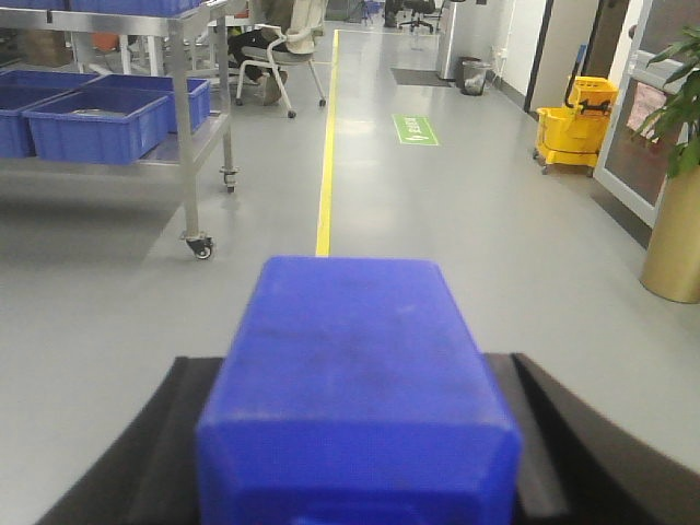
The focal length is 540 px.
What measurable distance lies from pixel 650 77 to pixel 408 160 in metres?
1.309

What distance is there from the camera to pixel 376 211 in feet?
8.524

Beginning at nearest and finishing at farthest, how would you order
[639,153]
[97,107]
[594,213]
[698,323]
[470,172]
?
[698,323], [97,107], [639,153], [594,213], [470,172]

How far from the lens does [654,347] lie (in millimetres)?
1754

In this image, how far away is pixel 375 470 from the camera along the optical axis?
69 millimetres

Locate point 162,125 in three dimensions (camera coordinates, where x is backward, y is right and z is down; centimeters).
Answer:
(-207.8, -71.5, -45.4)

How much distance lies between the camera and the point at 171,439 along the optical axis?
82 millimetres

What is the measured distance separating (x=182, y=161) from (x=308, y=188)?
1.023 metres

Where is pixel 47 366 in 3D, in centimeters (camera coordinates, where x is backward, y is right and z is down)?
(-153.8, -85.1, 34.8)

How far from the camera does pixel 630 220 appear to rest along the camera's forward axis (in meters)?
2.609

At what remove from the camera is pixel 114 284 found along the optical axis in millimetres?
1921

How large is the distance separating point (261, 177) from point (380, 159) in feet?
2.481

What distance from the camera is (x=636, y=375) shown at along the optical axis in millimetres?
1628

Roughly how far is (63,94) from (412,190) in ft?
5.351

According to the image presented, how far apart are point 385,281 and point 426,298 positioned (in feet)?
0.034

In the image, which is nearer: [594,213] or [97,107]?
[97,107]

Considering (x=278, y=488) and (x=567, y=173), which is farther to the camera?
(x=567, y=173)

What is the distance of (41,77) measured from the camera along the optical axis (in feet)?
7.195

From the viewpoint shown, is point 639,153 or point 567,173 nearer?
point 639,153

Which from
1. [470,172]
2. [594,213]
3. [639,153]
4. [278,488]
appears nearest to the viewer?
[278,488]

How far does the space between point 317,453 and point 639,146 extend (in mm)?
2796

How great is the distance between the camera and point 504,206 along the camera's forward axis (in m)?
2.709

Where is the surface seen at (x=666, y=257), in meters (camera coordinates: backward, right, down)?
(-1.976, 1.146, 0.050)
